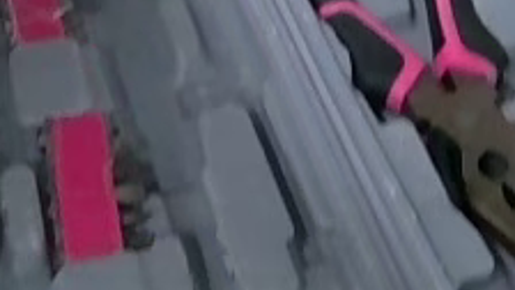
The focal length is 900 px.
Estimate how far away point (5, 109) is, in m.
0.28
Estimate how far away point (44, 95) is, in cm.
28.0
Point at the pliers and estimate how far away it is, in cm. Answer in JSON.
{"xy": [483, 155], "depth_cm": 26.0}
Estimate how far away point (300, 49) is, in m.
0.28
